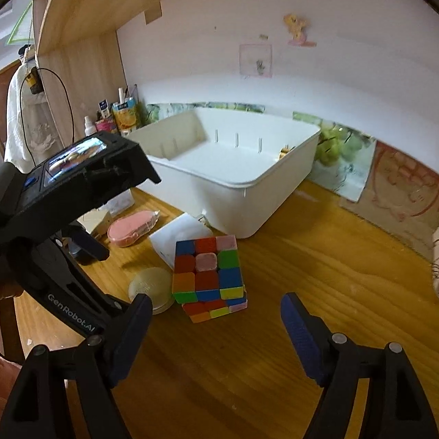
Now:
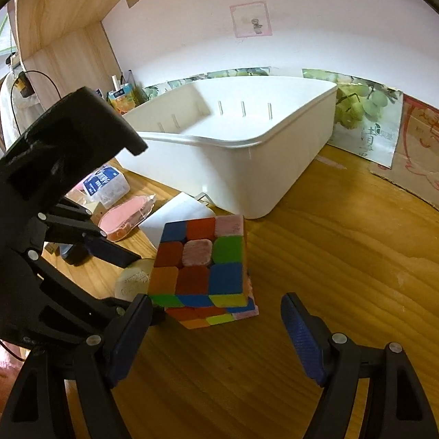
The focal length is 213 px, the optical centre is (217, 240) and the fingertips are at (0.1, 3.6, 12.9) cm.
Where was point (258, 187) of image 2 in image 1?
[247, 215]
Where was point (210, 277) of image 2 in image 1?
[219, 278]
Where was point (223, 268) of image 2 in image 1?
[227, 271]
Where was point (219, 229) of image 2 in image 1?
[220, 246]
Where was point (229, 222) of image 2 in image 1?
[226, 240]
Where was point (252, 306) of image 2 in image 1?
[245, 299]
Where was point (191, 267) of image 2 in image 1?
[203, 272]
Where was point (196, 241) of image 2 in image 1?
[204, 254]
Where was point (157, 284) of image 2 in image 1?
[178, 285]
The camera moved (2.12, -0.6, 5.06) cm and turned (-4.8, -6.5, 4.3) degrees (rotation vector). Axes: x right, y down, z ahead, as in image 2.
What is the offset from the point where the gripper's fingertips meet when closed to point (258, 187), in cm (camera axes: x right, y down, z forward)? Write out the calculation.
In image 1: (247, 215)
Lens distortion: small
With the camera's turn undone = (247, 215) rotated by (4.8, 6.5, -4.3) degrees = (270, 193)
Shift in x = 270 − 258 = 12 px
Pixels from centre = 270 − 217 = 53 px
Depth = (focal length × move right − pixels from centre × move ahead) ÷ shift = (213 × 2.12 − 53 × 5.06) ÷ 12 = (451.56 − 268.18) ÷ 12 = 183.38 ÷ 12 = 15.3 cm
Right of the camera ≈ 3.1 cm
Down from the camera ≈ -3.9 cm
From the fingertips = (right, down, depth) − fingertips = (3.1, -3.9, 15.3) − (0.1, 3.6, 12.9) = (3.0, -7.5, 2.4) cm
Is that point where the fingertips would close? no
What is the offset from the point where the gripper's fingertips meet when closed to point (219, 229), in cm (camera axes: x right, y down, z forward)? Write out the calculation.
In image 1: (220, 246)
Lens distortion: small
With the camera's turn undone = (220, 246) rotated by (4.8, 6.5, -4.3) degrees = (244, 227)
Shift in x = 244 − 219 = 25 px
Pixels from centre = 244 − 217 = 27 px
Depth = (focal length × move right − pixels from centre × move ahead) ÷ shift = (213 × 2.12 − 27 × 5.06) ÷ 25 = (451.56 − 136.62) ÷ 25 = 314.94 ÷ 25 = 12.6 cm
Right of the camera = (x − centre x) × depth ÷ focal length = (219 − 217) × 12.6 ÷ 213 = 0.1 cm
Down from the camera = (y − centre y) × depth ÷ focal length = (229 − 240) × 12.6 ÷ 213 = -0.7 cm
From the fingertips = (right, down, depth) − fingertips = (0.1, -0.7, 12.6) − (0.1, 3.6, 12.9) = (0.0, -4.3, -0.3) cm
Is that point where the fingertips would close? no
